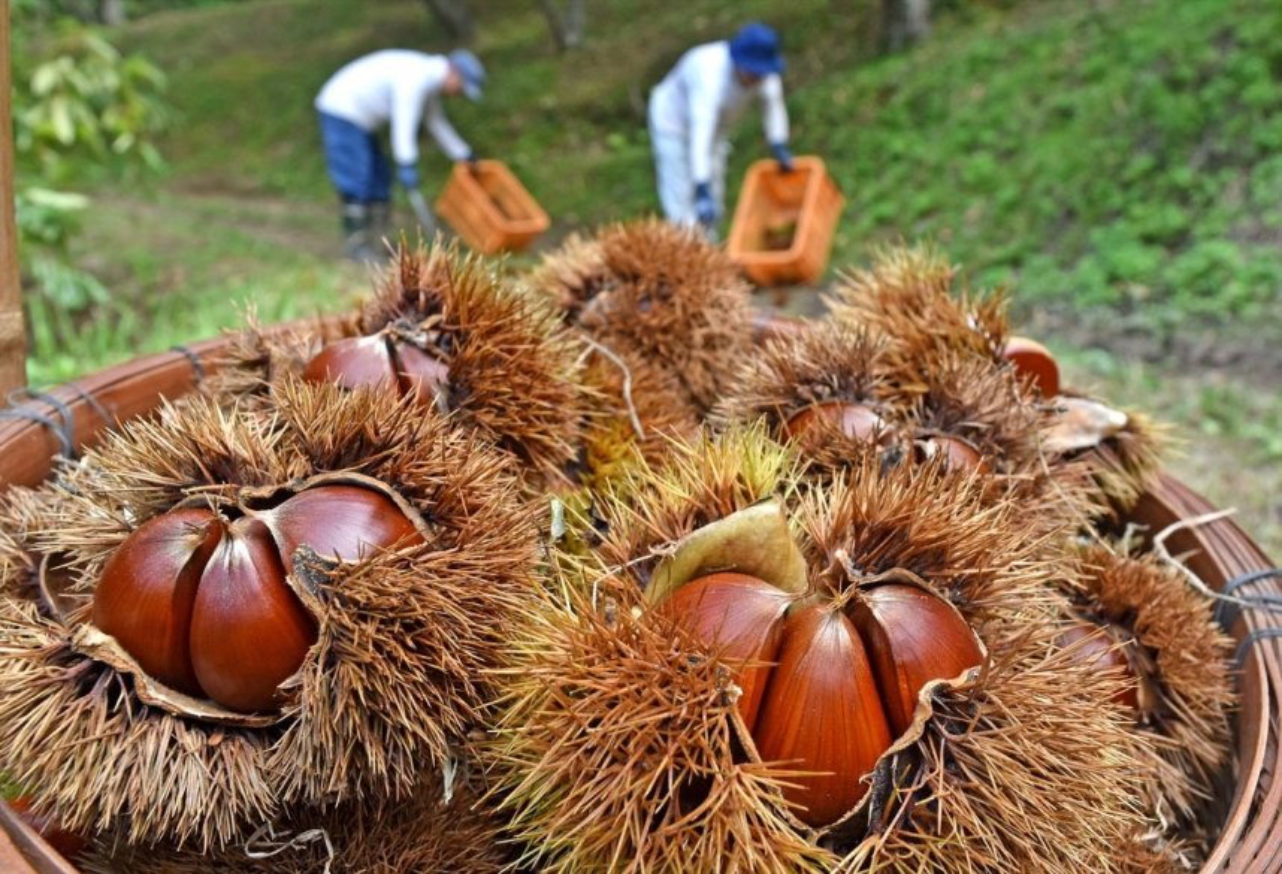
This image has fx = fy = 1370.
Input: is the orange plastic crate @ (785,221) over 0.78 m wide
Output: Nope.
